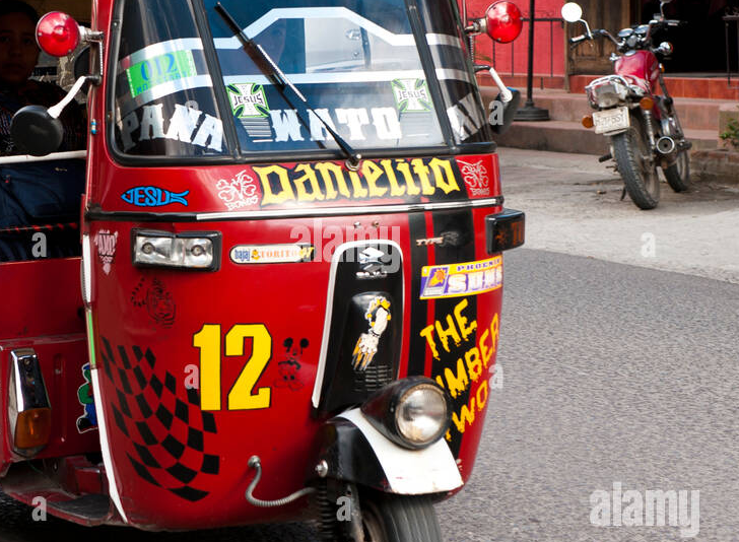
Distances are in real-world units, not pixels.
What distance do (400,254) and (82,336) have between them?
48.6 inches

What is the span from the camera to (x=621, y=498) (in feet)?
19.5

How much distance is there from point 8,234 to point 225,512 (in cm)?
147

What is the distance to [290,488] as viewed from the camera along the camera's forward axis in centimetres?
470

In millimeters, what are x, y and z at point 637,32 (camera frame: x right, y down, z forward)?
(2153, -1909, 13684)

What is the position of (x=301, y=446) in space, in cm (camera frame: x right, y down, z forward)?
(-19, 48, 467)

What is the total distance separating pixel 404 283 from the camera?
465 centimetres

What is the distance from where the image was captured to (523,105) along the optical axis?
1797cm

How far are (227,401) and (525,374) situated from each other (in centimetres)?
356

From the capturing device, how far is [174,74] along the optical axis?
4.66 metres

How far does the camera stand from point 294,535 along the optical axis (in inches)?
224

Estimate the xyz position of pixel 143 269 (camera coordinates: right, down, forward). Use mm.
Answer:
(-607, -4, 4559)

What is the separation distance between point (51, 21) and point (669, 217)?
888 centimetres

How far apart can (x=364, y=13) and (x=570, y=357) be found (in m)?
3.75

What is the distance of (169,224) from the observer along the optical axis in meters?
4.54

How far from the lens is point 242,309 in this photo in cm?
451

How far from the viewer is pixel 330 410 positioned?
4.67m

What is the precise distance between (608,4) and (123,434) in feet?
48.2
